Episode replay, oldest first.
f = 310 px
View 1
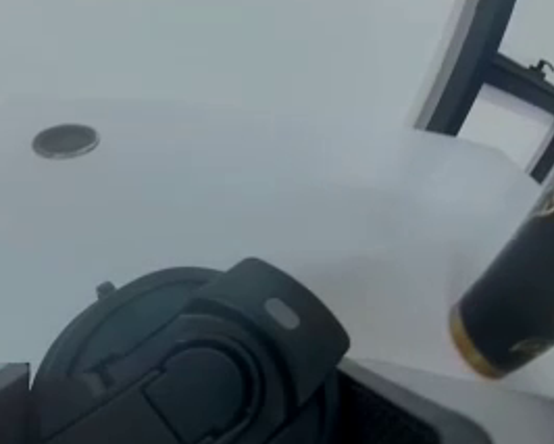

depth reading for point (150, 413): 8 centimeters
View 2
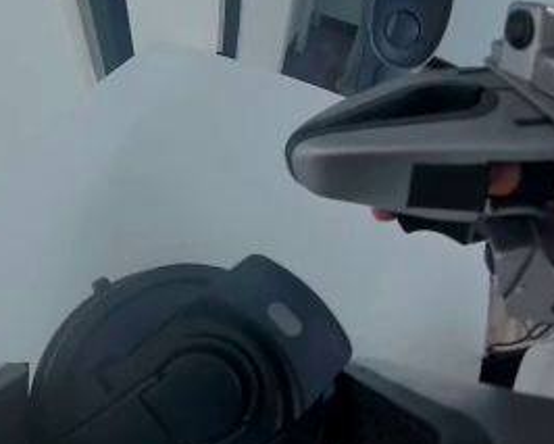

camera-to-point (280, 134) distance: 44 centimeters
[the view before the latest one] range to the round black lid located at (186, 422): 8 centimeters
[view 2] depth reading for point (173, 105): 42 centimeters
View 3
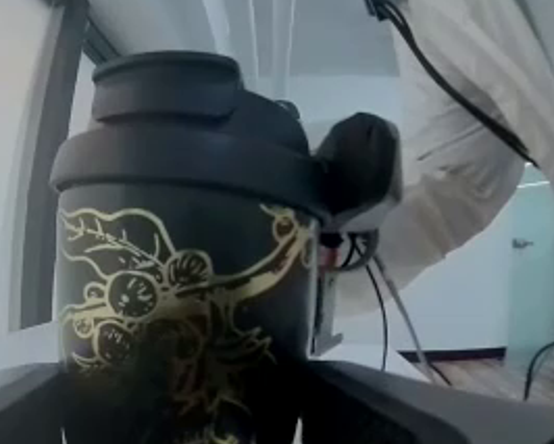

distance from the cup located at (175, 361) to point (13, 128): 100 centimeters
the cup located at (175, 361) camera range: 7 centimeters
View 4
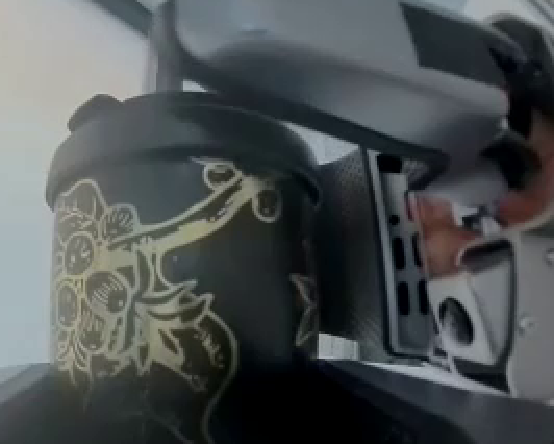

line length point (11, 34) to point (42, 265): 62 centimeters
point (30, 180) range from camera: 60 centimeters
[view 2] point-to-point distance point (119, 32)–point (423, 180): 92 centimeters
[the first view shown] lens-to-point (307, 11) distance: 69 centimeters
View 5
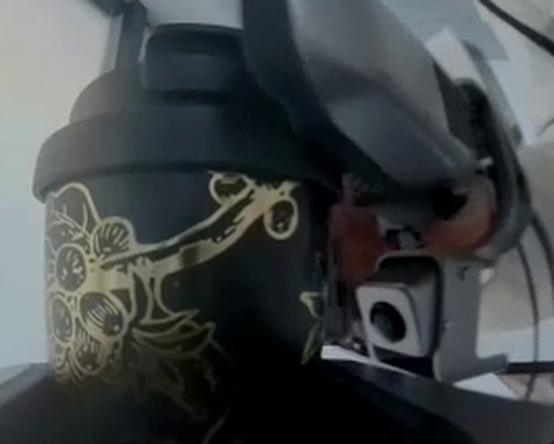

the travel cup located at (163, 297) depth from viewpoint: 7 centimeters
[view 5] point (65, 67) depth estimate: 73 centimeters
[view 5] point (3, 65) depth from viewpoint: 53 centimeters
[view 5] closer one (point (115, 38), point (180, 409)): Point (180, 409)
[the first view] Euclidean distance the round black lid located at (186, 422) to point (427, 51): 107 centimeters
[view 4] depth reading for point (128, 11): 90 centimeters
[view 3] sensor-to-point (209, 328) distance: 8 centimeters
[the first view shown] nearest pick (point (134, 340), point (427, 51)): Point (134, 340)
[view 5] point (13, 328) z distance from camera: 59 centimeters
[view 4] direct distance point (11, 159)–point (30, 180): 7 centimeters
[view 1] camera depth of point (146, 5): 55 centimeters
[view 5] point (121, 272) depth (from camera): 7 centimeters
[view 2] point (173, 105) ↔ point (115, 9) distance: 53 centimeters
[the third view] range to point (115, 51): 119 centimeters
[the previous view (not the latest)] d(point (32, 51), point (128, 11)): 46 centimeters
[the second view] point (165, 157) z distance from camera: 37 centimeters
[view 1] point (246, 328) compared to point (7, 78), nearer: Point (246, 328)
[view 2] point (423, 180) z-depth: 12 centimeters
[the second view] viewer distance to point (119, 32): 71 centimeters
